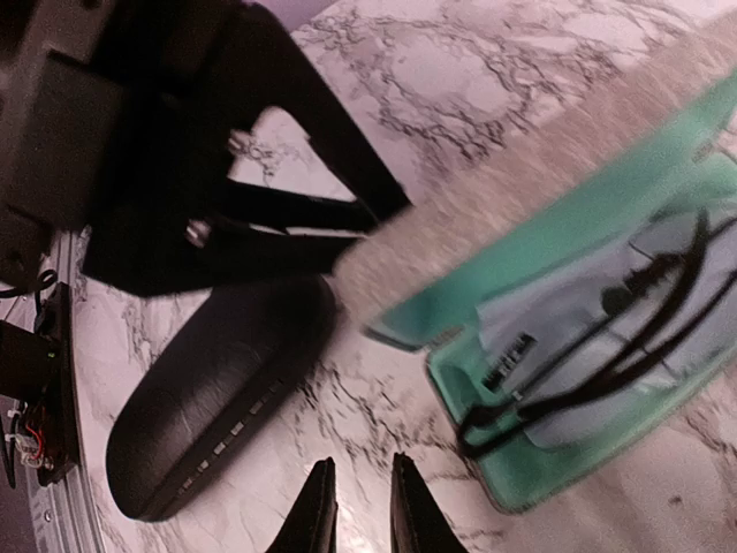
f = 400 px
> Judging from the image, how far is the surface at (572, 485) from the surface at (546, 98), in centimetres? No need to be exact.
19
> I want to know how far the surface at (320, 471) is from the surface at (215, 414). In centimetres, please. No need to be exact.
8
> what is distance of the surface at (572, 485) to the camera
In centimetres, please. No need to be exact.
11
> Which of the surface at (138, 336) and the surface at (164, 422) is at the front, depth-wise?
surface at (164, 422)
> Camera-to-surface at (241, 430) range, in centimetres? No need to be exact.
15
